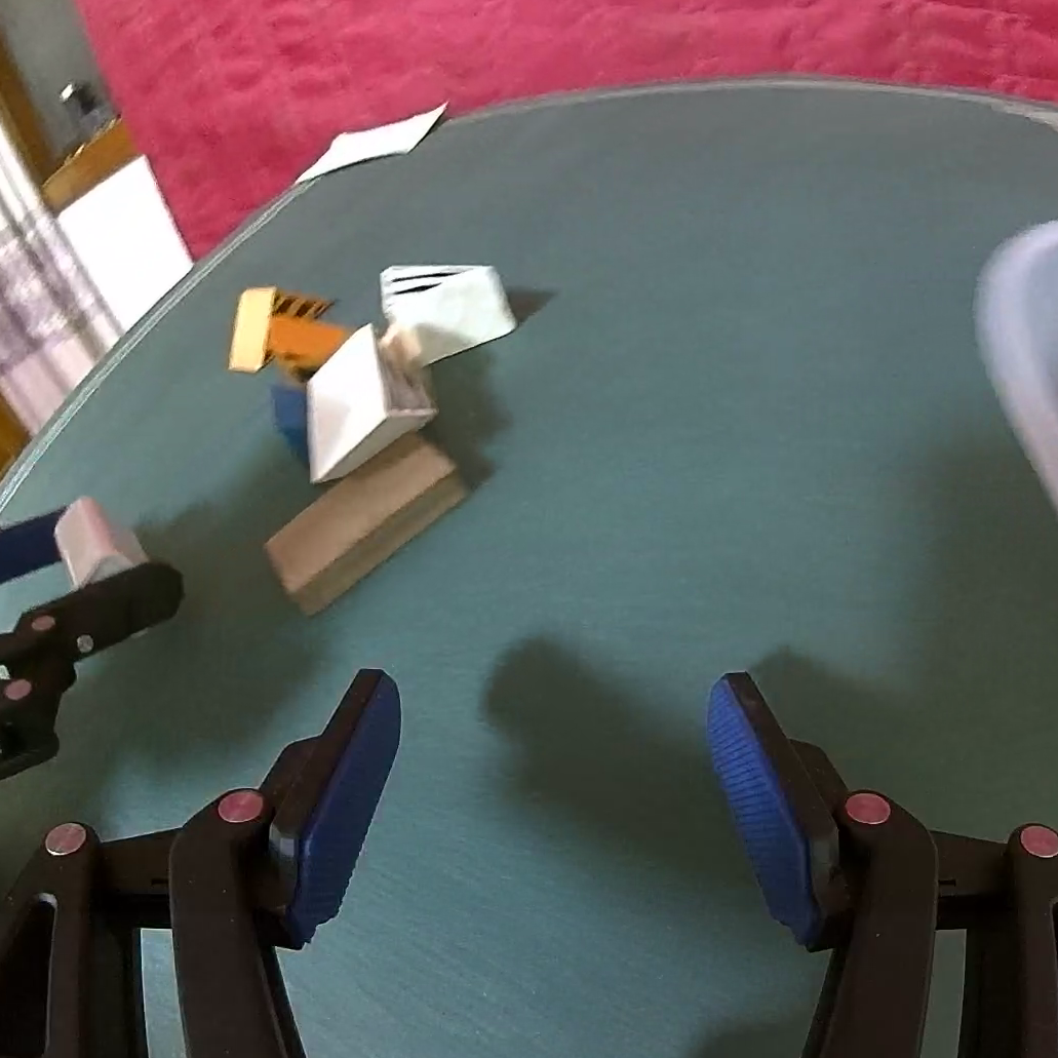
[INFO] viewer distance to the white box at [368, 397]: 176 mm
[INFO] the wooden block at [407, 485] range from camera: 177 mm
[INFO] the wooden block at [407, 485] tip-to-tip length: 60 mm
